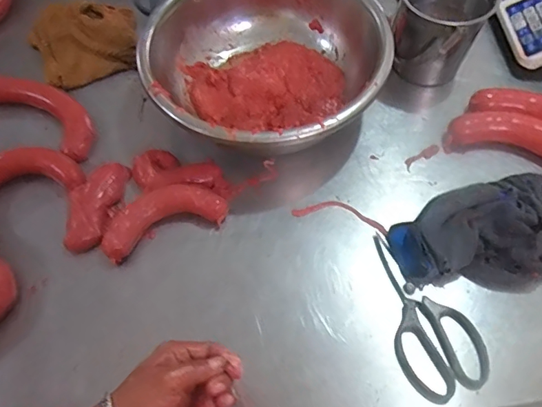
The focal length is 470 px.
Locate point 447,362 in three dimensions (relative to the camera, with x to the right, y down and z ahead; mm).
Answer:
(202, 182, 542)

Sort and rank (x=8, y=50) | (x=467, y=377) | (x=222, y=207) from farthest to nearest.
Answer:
(x=8, y=50) → (x=222, y=207) → (x=467, y=377)

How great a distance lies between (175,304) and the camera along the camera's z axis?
57.6cm

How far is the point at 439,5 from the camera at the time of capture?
0.702 m

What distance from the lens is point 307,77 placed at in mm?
719

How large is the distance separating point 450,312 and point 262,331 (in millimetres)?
227

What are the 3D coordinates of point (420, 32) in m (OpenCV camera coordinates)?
(0.223, -0.256, 0.703)

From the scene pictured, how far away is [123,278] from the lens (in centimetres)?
60.7

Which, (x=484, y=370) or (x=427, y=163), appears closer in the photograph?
(x=484, y=370)

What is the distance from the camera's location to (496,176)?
0.659m

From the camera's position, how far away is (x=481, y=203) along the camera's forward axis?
0.588m

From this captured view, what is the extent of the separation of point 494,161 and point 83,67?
65.2cm

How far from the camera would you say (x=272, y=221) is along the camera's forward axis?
61.6 centimetres

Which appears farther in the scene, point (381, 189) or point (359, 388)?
point (381, 189)

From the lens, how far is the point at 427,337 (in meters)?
0.557

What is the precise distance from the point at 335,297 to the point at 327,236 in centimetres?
8.0

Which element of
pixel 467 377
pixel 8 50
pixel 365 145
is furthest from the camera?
pixel 8 50

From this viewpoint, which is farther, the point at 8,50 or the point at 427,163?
the point at 8,50

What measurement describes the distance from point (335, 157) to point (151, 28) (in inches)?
12.99

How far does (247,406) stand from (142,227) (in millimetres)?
259

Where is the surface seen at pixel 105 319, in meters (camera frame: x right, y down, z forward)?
(-0.210, 0.147, 0.586)

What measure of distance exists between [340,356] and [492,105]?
42.3cm

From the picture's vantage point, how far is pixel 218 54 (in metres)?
0.785
